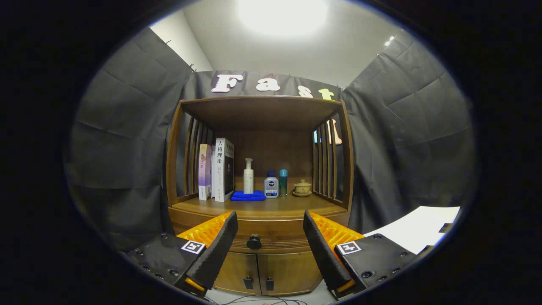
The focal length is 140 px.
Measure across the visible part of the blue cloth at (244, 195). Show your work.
True size ~ 12.9 cm
Edge pixels: (231, 195), (264, 195)
Size in the image = 264 - 231 = 33 px
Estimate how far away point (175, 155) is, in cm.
35.2
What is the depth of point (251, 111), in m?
0.468
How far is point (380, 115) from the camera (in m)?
0.903
